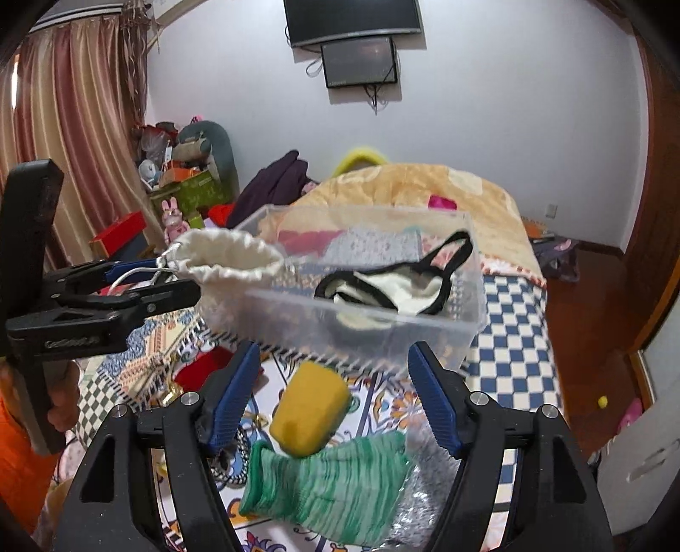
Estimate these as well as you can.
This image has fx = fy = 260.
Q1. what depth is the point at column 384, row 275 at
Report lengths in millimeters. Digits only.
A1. 266

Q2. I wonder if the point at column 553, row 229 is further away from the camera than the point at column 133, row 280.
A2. Yep.

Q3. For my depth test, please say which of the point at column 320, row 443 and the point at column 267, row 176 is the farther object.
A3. point at column 267, row 176

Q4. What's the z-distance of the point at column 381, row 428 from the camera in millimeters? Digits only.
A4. 166

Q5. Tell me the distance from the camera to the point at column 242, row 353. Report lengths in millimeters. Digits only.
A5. 101

